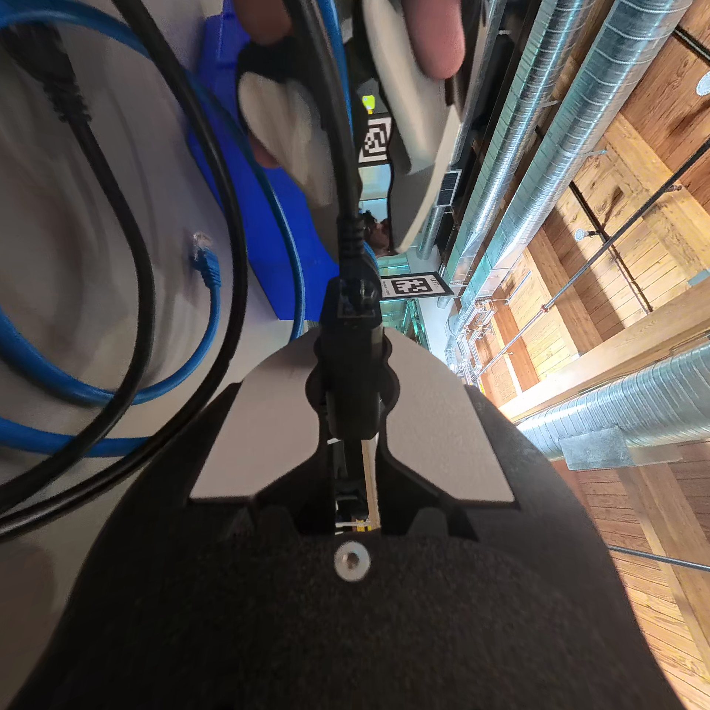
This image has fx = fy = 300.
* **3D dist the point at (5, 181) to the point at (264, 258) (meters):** 0.24
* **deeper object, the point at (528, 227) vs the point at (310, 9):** point at (528, 227)
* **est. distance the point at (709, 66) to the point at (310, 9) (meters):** 3.67
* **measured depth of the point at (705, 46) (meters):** 2.06
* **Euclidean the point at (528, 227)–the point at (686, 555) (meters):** 3.23
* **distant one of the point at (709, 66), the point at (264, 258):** point at (709, 66)
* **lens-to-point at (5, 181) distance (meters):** 0.09
